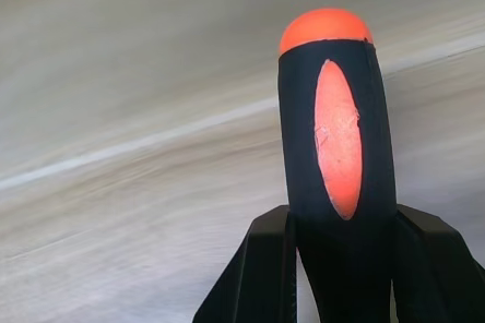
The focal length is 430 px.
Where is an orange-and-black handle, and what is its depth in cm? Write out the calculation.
Location: (335, 135)
Endpoints: (293, 216), (395, 205)
Apparent span = sqrt((395 - 293)**2 + (216 - 205)**2) = 103 px
Real span ~ 2.2 cm
Depth = focal length * real span / apparent span = 430 * 2.2 / 103 = 9.2 cm
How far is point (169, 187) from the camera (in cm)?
15.9
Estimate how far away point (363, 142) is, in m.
0.088
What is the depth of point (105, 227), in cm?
16.0
